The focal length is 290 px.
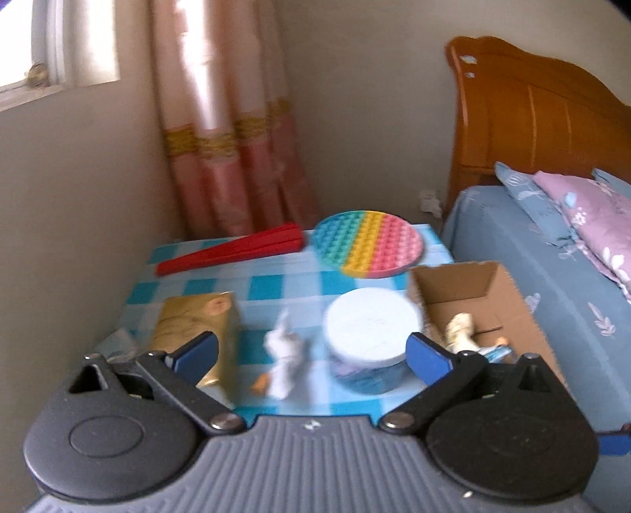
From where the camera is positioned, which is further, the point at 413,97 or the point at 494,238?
the point at 413,97

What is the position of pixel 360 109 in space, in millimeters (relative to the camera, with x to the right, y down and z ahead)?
(193, -628, 1062)

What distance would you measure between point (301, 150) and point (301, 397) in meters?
1.057

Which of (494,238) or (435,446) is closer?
(435,446)

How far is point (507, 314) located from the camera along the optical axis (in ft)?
1.067

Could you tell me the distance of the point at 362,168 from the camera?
3.990ft

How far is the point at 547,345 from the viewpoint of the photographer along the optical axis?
0.758 ft

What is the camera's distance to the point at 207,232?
0.735 metres

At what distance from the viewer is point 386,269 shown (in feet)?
1.514

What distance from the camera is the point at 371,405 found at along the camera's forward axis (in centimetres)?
29.0

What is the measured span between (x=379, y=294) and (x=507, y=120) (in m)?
1.101

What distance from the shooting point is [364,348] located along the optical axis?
0.886 ft

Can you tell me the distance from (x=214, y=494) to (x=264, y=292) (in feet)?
1.370

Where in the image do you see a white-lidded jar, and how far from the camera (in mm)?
(373, 327), 289 mm

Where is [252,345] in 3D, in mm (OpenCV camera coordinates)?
(-78, 106, 370)

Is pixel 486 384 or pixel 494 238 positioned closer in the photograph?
pixel 486 384

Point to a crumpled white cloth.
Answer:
(282, 359)

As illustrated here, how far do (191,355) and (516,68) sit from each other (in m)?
1.441

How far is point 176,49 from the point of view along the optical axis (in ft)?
1.495

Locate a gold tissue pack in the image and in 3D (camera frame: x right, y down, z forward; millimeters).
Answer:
(196, 321), at (-135, 66, 320)
